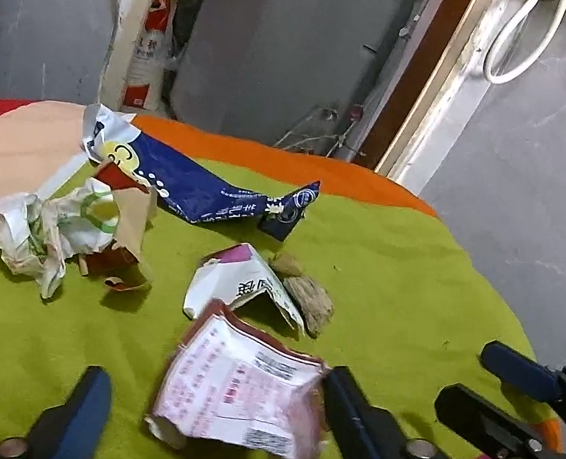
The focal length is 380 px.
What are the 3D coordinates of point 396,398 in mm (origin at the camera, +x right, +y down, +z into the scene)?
(57, 78, 161)

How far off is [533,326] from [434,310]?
68.7cm

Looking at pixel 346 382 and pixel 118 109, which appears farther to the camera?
pixel 118 109

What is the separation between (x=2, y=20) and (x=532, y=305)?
44.78 inches

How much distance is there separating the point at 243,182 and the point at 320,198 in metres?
0.066

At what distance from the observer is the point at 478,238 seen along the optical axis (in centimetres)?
86.0

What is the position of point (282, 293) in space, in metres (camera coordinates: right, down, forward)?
(0.000, 0.029, 0.167)

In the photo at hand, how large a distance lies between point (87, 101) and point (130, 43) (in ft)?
0.407

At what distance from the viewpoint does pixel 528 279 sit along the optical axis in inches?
28.65

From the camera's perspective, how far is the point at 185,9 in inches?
51.74

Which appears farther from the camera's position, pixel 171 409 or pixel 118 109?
pixel 118 109

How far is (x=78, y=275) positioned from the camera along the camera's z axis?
0.439 feet

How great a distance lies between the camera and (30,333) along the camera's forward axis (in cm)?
10.1

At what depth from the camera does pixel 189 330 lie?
4.80 inches

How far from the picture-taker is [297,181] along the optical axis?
282 millimetres

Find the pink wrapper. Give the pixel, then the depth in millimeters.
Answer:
(243, 402), 103 millimeters

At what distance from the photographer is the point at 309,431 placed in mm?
102
